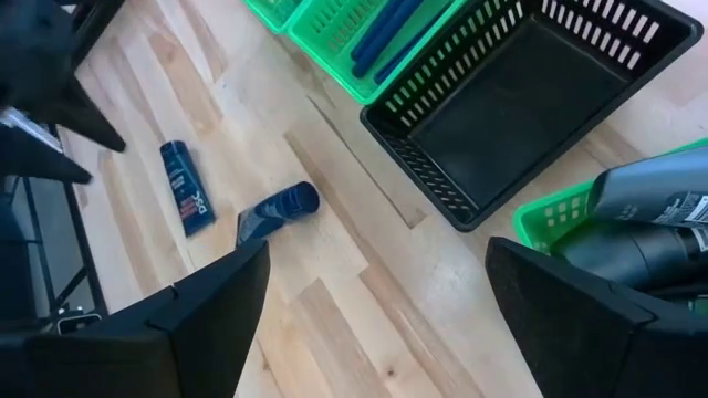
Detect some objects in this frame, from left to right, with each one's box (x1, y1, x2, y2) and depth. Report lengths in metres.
1. dark blue tube: [160, 140, 216, 237]; 0.383 m
2. dark blue tube: [236, 181, 320, 248]; 0.295 m
3. green plastic basket: [289, 0, 468, 105]; 0.318 m
4. dark blue tube: [353, 0, 423, 78]; 0.306 m
5. black plastic basket: [362, 0, 702, 231]; 0.261 m
6. dark blue tube: [374, 1, 452, 84]; 0.298 m
7. green plastic basket: [513, 138, 708, 253]; 0.204 m
8. black bottle: [551, 221, 708, 290]; 0.177 m
9. black bottle: [587, 147, 708, 228]; 0.148 m

